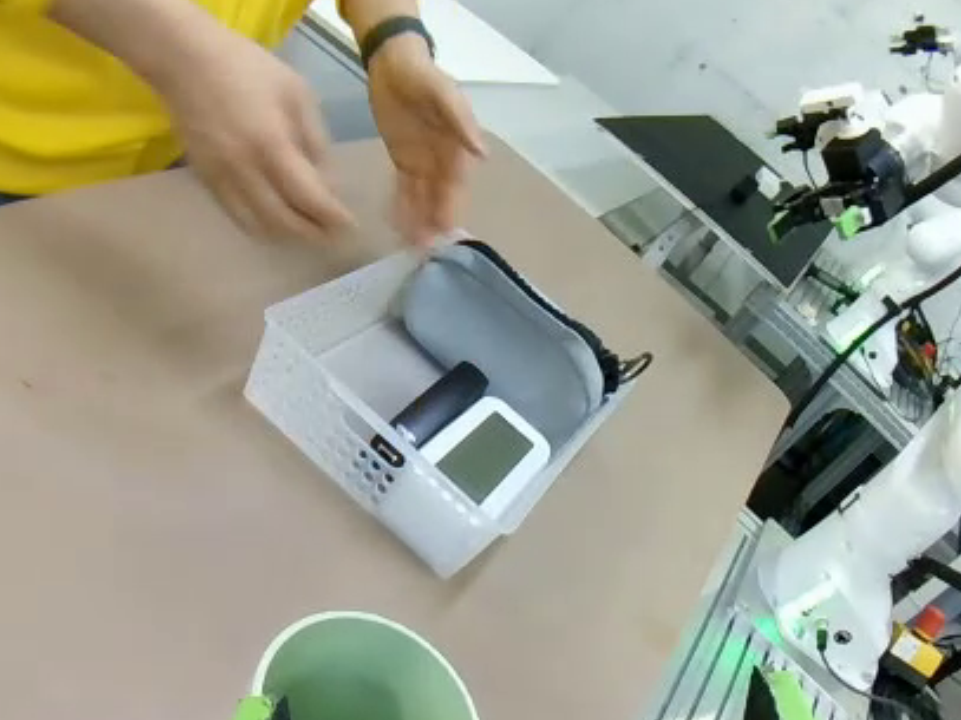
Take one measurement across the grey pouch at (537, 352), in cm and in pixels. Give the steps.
Actual size ≈ 18.9 cm
Opposite edges: (423, 266), (604, 403)
Apparent size = √((604 - 423)² + (403 - 266)²) = 227 px
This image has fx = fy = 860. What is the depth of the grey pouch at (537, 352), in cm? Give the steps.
Depth = focal length · actual size / apparent size = 860 · 18.9 / 227 = 71.6 cm
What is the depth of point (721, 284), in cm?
298.7
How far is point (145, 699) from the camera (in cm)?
40.9
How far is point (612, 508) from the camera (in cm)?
73.1
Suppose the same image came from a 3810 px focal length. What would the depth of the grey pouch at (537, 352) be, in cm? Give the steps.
Depth = focal length · actual size / apparent size = 3810 · 18.9 / 227 = 317.2 cm
